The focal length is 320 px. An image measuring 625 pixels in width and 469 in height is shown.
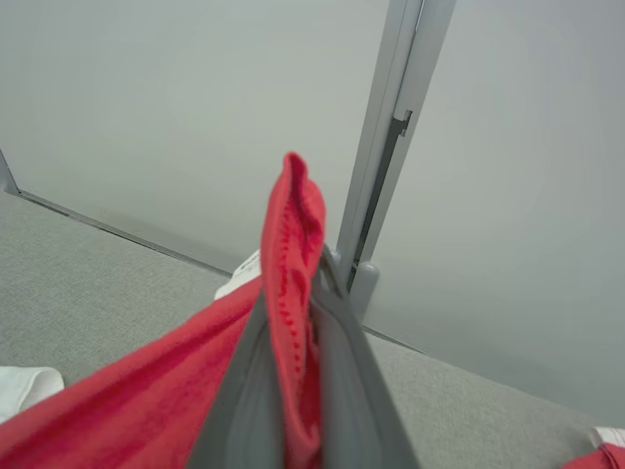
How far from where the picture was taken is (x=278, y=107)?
0.446 m

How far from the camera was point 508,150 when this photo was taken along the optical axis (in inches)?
15.08

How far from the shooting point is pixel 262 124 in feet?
1.534

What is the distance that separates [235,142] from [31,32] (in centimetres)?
41.5

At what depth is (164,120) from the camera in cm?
51.9

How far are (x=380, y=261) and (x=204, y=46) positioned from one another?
0.417 metres

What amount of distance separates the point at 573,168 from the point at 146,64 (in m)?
0.601

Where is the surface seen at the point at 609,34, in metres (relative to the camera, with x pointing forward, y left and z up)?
(0.298, -0.292, 0.196)

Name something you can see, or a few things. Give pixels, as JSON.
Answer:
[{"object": "red cloth", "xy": [291, 260]}]

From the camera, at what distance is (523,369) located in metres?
0.553

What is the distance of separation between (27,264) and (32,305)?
6.5cm

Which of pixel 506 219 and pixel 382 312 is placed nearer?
pixel 506 219

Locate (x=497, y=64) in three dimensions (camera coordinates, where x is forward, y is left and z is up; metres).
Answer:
(0.341, -0.201, 0.186)

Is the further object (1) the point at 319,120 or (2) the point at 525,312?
(2) the point at 525,312

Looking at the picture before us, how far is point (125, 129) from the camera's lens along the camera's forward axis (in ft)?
1.829

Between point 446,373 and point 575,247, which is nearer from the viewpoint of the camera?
point 446,373

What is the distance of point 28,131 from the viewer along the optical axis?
648 millimetres

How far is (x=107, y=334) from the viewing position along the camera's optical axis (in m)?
0.257
